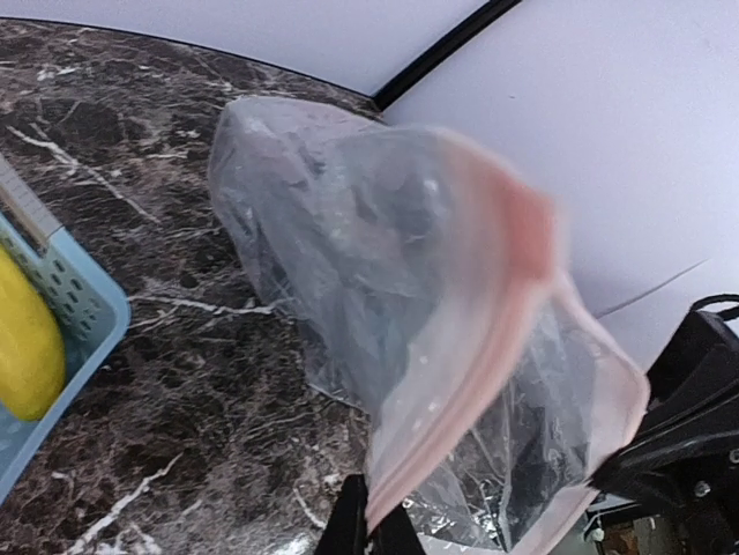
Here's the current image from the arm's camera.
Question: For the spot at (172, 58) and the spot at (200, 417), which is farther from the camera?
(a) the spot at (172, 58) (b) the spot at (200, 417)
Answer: (a) the spot at (172, 58)

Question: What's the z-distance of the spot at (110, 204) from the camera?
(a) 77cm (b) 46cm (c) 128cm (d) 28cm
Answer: (d) 28cm

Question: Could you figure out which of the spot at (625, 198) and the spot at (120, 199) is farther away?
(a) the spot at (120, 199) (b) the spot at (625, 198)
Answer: (b) the spot at (625, 198)

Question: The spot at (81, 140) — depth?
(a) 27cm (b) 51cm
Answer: (a) 27cm

